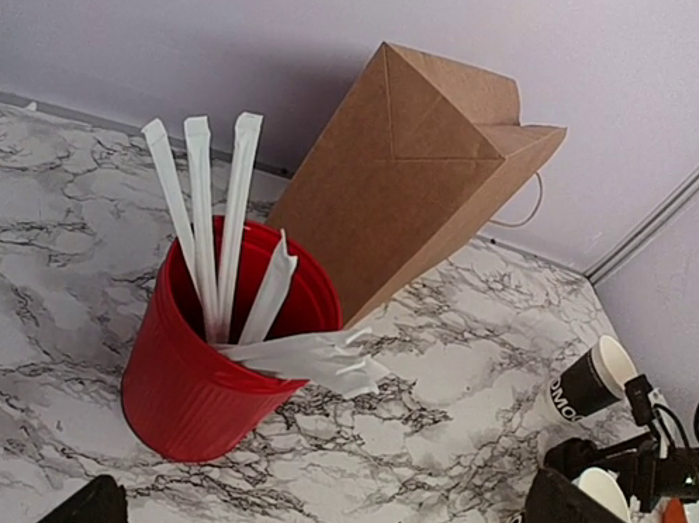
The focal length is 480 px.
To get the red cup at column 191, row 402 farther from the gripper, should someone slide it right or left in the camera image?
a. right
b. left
b

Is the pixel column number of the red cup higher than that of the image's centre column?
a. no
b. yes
a

